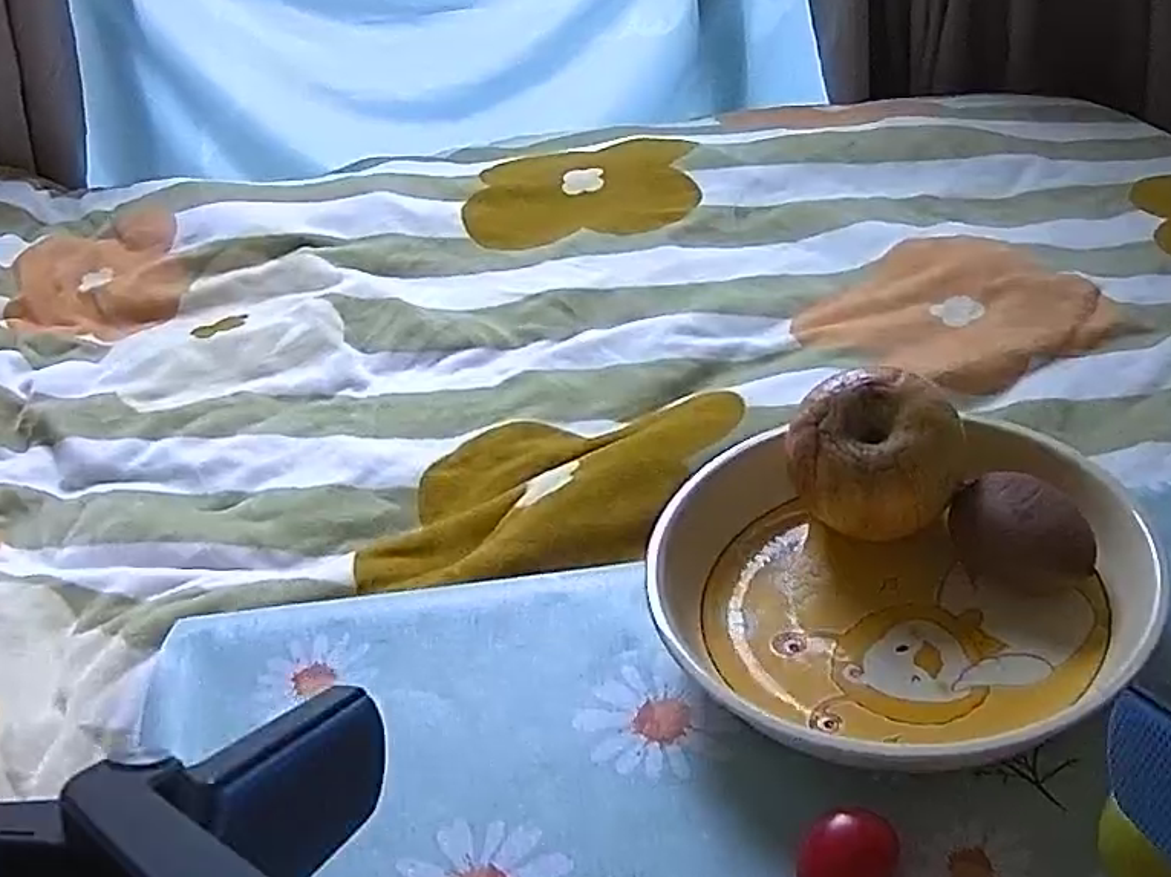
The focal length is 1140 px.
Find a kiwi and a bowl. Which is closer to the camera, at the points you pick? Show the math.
Kiwi: pixel (1021, 533), depth ≈ 42.6 cm
Bowl: pixel (741, 484), depth ≈ 48.3 cm
Comparison: 42.6 < 48.3
Closer to the camera: kiwi
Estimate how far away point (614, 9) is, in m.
1.59
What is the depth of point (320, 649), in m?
0.44
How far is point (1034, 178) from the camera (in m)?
1.24
